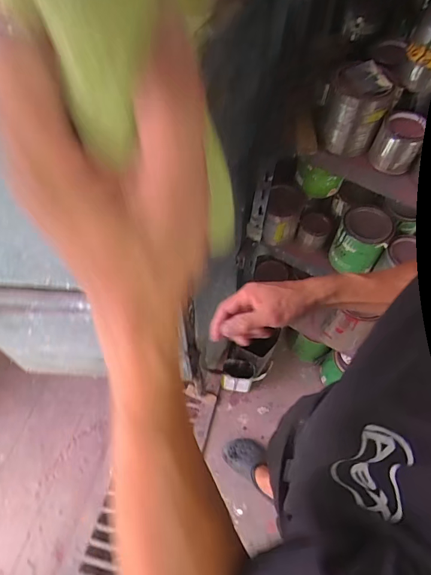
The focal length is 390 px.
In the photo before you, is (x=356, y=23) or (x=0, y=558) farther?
(x=0, y=558)

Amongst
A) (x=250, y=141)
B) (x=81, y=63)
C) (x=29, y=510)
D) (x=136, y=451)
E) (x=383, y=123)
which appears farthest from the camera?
(x=29, y=510)

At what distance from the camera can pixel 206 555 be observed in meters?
0.225

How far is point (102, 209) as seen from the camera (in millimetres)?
147

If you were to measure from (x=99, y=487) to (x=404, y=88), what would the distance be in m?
1.452

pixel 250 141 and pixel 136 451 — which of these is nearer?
pixel 136 451

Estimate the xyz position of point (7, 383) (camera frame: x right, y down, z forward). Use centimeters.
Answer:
(-80.6, 37.2, 151.9)

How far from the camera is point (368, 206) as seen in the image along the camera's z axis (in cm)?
88.8

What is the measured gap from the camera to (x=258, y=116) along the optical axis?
73.3cm

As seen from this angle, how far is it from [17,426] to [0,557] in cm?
40.9

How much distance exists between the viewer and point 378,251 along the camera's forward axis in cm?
87.4

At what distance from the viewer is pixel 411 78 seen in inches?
24.68

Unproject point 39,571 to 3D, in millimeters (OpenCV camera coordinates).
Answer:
(-562, 909, 1255)

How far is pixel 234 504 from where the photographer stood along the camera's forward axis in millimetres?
1336

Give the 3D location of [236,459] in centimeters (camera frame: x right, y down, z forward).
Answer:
(7.4, 59.8, 136.3)

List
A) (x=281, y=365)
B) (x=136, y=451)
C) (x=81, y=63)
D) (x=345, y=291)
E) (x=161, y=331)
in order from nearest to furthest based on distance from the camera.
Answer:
(x=81, y=63) → (x=161, y=331) → (x=136, y=451) → (x=345, y=291) → (x=281, y=365)

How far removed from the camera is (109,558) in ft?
4.176

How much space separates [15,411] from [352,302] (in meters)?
1.413

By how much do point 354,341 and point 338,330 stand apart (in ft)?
0.236

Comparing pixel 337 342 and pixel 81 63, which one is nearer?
pixel 81 63

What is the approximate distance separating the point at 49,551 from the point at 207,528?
1.372 m

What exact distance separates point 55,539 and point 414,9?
167.8 cm

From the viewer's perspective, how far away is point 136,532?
0.706ft
